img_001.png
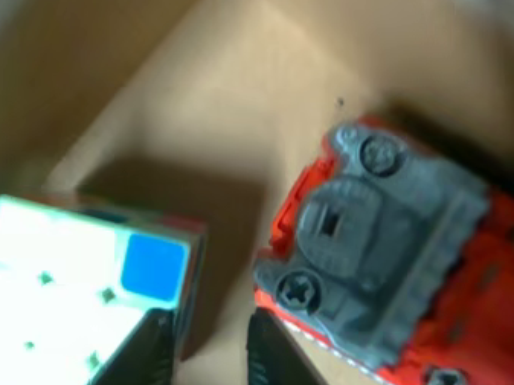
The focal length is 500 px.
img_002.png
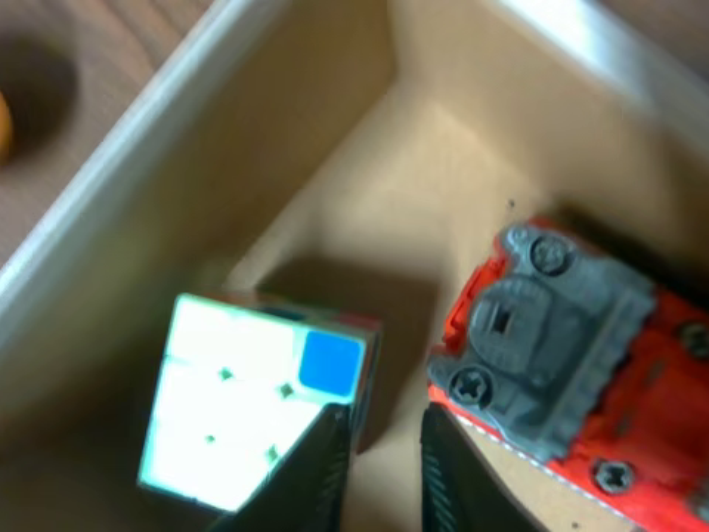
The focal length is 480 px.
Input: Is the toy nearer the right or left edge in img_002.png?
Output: Right.
